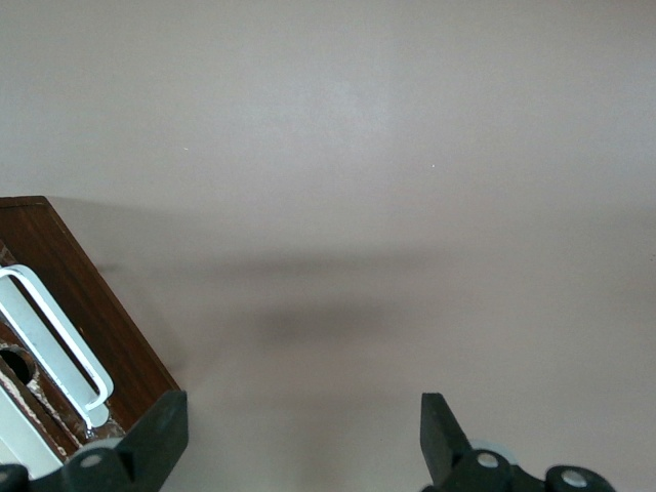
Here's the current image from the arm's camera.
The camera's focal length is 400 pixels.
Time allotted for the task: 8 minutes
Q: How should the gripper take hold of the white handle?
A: It should close its fingers gently around the bar and avoid striking the surface behind it.
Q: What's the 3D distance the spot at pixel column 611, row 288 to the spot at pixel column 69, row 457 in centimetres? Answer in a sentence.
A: In the real scene, the spot at pixel column 611, row 288 and the spot at pixel column 69, row 457 are separated by 72.3 cm, point to point.
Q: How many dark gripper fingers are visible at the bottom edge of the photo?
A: There are two dark gripper fingers visible.
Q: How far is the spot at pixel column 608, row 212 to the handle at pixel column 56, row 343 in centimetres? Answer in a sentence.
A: The 3D distance between the spot at pixel column 608, row 212 and the handle at pixel column 56, row 343 comes to 71.0 cm.
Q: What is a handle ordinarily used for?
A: Gripping and pulling something
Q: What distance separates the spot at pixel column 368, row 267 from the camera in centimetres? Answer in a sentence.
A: The spot at pixel column 368, row 267 sits 57.5 cm from the camera.
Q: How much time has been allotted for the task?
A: The task has been allotted 8 minutes.
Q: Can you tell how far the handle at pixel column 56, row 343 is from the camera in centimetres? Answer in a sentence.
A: The handle at pixel column 56, row 343 appears at a camera distance of 41.5 cm.
